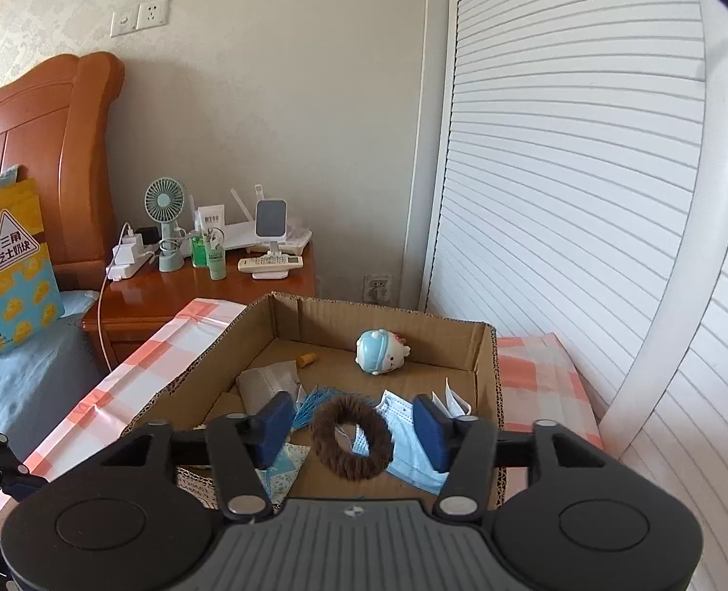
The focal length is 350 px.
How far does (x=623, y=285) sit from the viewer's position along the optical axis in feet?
1.141

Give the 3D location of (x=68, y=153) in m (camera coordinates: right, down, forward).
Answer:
(-0.685, -0.349, 0.577)

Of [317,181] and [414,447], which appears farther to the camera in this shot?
[317,181]

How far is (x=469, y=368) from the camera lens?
387 mm

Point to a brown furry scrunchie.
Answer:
(351, 438)

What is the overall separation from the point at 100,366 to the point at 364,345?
23.74 inches

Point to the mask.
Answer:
(409, 446)

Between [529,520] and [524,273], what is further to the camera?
[524,273]

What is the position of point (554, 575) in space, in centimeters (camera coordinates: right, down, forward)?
(2.7, 3.9, 3.4)

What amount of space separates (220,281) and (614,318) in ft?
2.274

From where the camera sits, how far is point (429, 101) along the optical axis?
0.843m

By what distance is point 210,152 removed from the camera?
0.823 metres

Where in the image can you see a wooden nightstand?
(197,292)

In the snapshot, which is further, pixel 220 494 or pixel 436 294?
pixel 436 294

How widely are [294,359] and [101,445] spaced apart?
0.233 m

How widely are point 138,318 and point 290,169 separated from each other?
539 millimetres

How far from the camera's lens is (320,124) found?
849mm

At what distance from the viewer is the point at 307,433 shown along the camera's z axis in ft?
0.941

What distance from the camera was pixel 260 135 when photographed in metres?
0.832

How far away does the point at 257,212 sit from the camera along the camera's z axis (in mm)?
713

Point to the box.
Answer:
(486, 373)
